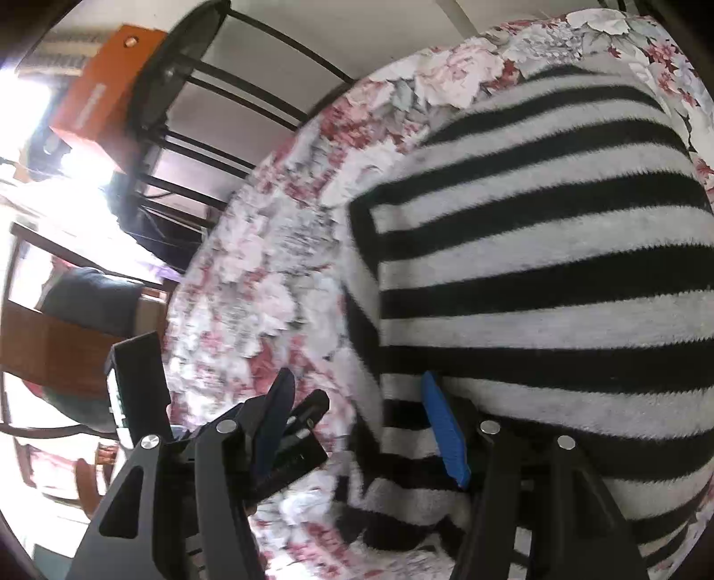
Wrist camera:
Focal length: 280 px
1. Looking at this photo, what's the depth of the floral tablecloth at column 267, row 267? Answer in millimetres. Roughly is fine.
About 308 mm.
2. Looking at this photo, what's the depth of the black-and-white striped knit sweater at column 536, row 267? Answer in millimetres. Roughly is fine.
About 95 mm.
3. Looking at this photo, what's the depth of pixel column 449, row 289? Answer in millimetres. Roughly is fine.
About 122 mm.
